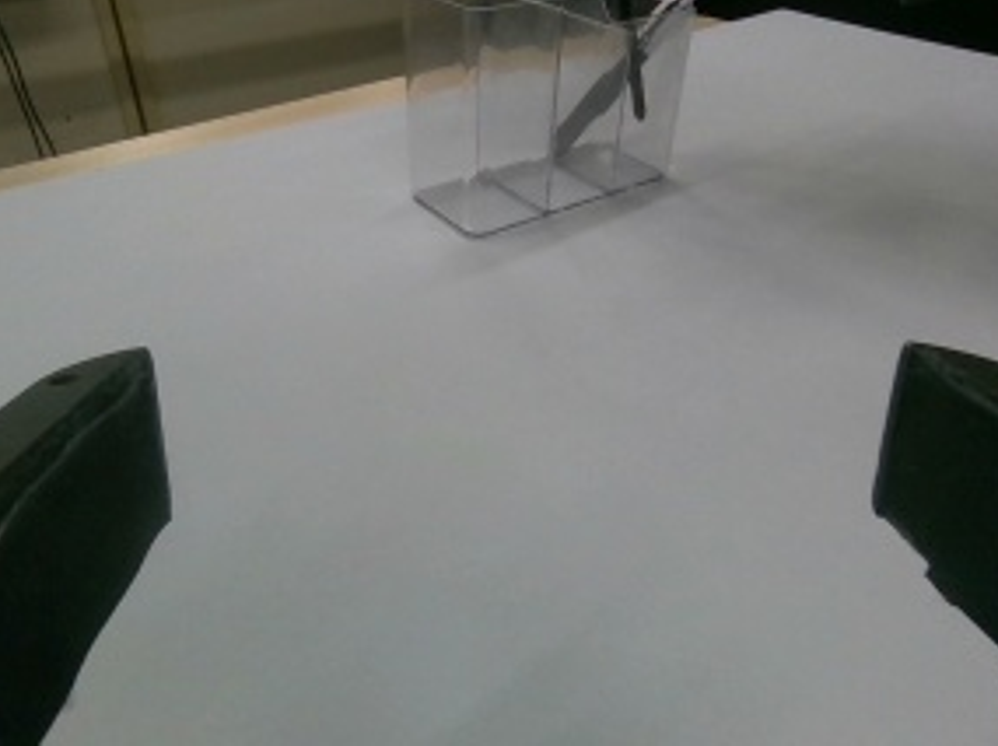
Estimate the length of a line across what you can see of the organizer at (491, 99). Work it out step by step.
True size ≈ 12.7 cm
Edges: (412, 111), (680, 78)
Apparent size = √((680 - 412)² + (111 - 78)²) = 270 px
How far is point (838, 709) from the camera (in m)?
0.169
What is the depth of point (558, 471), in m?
0.229
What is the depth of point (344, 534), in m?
0.211
